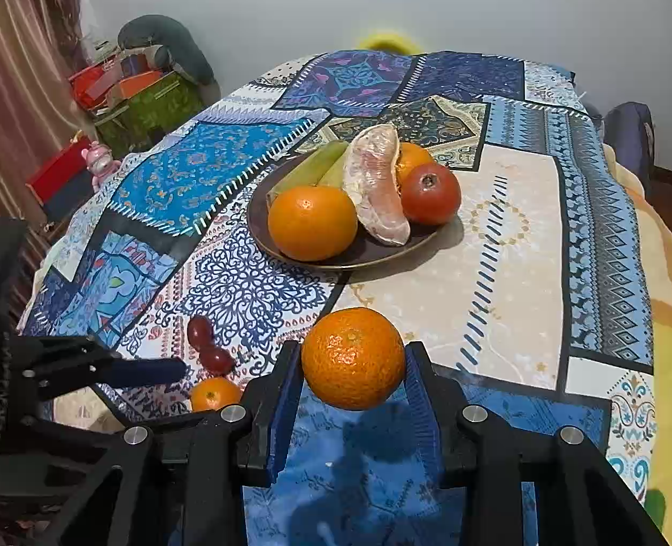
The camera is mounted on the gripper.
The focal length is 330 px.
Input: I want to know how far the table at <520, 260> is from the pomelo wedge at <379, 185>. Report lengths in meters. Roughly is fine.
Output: 0.13
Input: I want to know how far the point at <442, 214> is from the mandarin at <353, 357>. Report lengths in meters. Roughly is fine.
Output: 0.16
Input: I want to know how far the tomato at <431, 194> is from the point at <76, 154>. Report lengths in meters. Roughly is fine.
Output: 1.15
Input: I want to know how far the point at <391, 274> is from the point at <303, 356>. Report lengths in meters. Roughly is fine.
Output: 0.15
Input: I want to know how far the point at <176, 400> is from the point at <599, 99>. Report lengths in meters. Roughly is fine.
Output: 1.64
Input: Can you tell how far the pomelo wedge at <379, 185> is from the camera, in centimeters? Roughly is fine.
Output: 26
